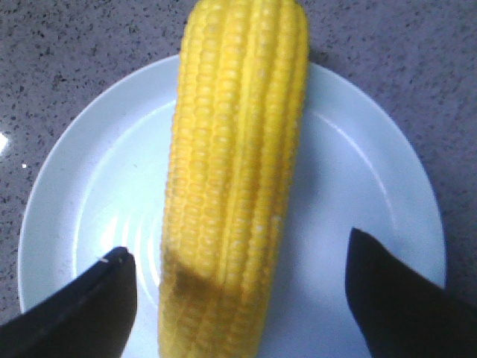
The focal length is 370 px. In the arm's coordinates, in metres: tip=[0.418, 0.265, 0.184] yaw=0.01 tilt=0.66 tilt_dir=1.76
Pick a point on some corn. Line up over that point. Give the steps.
Corn: at (244, 52)
Where the gripper would land: (251, 271)
Gap right in the image ≈ 0.003 m
Gap up in the image ≈ 0.073 m
Image right, in the arm's axes = (cos(yaw), sin(yaw)) = (cos(0.01), sin(0.01)) = (1.000, 0.010)
Image up, in the arm's axes = (-sin(yaw), cos(yaw)) = (-0.010, 1.000)
Move = gap right · image right + gap up · image up = 0.003 · (1.000, 0.010) + 0.073 · (-0.010, 1.000) = (0.002, 0.073) m
Goal = tip + move = (0.418, 0.265) + (0.002, 0.073) = (0.420, 0.338) m
Length of the move = √(0.002² + 0.073²) = 0.073 m
Lined up before moving (within 0.02 m)? 0.073 ≥ 0.02, so no
